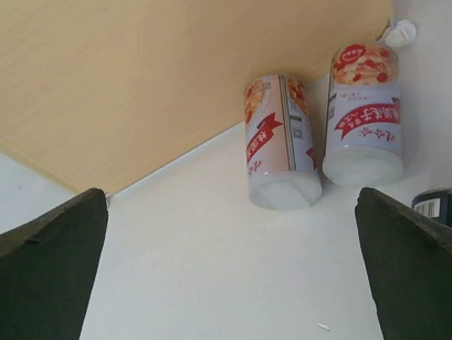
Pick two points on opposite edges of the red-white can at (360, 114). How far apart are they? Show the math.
Actual size ~ 6.0 cm
Opposite edges: (327, 116), (399, 113)
Size in pixels = sqrt((399 - 327)**2 + (116 - 113)**2) = 72 px
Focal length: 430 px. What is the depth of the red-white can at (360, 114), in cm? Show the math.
Depth = focal length * actual size / size in pixels = 430 * 6.0 / 72 = 35.8 cm
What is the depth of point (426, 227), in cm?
10.4
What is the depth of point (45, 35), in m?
0.346
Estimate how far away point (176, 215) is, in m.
0.472
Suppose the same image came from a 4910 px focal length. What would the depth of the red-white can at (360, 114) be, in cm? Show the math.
Depth = focal length * actual size / size in pixels = 4910 * 6.0 / 72 = 409.2 cm
